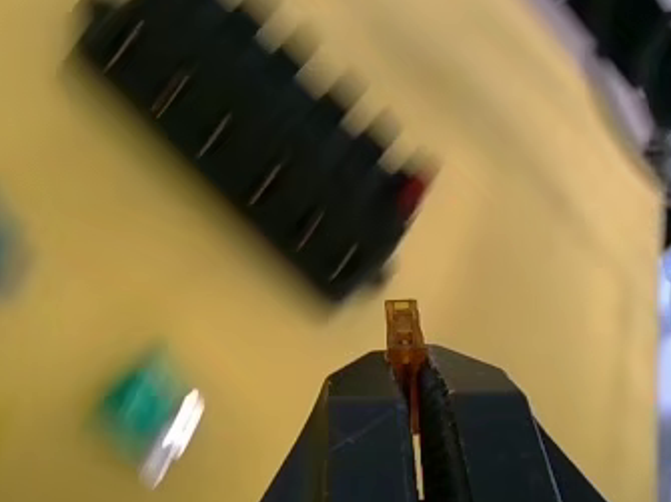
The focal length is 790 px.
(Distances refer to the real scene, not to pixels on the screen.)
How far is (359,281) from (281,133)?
44 mm

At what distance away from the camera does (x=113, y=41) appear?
0.628ft

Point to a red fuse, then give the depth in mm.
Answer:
(409, 189), 217 mm

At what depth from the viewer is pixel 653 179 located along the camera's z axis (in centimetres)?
56.8

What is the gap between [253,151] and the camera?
0.662 feet

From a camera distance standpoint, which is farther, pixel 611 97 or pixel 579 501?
pixel 611 97

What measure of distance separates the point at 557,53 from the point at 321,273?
1.392 ft

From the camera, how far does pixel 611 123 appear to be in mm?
572

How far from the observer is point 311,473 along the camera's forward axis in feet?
0.235

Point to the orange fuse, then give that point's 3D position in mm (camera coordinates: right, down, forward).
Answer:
[403,327], at (9, 10, 107)

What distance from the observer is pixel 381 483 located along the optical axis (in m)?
0.068

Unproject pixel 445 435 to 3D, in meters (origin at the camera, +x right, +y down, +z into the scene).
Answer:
(0.011, 0.018, 0.076)

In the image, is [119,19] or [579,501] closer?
[579,501]

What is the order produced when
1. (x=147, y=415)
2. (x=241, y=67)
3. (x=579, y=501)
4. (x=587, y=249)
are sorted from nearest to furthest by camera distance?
1. (x=579, y=501)
2. (x=147, y=415)
3. (x=241, y=67)
4. (x=587, y=249)

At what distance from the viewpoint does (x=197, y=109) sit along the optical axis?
198mm

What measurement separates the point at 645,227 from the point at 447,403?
440 millimetres

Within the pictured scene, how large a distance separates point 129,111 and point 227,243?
0.135 feet

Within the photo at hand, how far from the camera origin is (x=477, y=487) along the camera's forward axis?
0.067m

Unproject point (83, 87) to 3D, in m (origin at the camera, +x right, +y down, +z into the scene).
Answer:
(-0.064, -0.041, 0.202)
